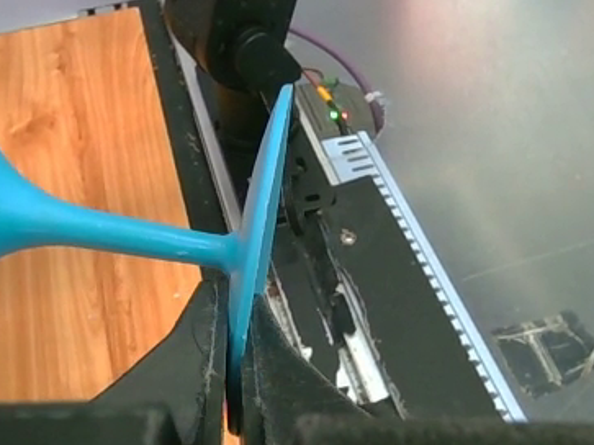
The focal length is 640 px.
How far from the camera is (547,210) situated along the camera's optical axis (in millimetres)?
476

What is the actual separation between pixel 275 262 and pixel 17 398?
0.190m

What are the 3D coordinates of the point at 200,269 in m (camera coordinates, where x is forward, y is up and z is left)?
(0.443, -0.033, 0.068)

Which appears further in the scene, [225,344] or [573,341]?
[573,341]

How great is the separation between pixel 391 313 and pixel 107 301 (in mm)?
189

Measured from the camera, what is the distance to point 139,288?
0.433 meters

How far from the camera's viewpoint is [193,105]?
1.829ft

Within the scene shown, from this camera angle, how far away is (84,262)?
44.6 cm

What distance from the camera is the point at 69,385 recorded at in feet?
1.268

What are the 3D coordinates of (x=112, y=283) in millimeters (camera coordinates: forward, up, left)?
(434, -43, 128)

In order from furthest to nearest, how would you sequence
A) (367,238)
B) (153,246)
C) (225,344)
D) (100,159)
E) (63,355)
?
(100,159)
(367,238)
(63,355)
(153,246)
(225,344)

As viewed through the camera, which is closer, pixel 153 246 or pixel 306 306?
pixel 153 246

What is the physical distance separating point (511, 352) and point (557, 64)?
302 mm

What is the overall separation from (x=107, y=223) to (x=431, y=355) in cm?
30.1

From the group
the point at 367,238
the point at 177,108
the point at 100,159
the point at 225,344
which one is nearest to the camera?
the point at 225,344

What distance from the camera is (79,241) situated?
13.7cm

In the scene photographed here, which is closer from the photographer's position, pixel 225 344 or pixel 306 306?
pixel 225 344

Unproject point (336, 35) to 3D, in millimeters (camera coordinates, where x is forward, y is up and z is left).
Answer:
(616, 179, -37)

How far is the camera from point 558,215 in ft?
1.551

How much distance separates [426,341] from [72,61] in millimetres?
421

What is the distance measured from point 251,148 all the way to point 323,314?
0.150 meters

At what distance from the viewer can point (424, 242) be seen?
0.457 meters

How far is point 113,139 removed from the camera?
0.528m
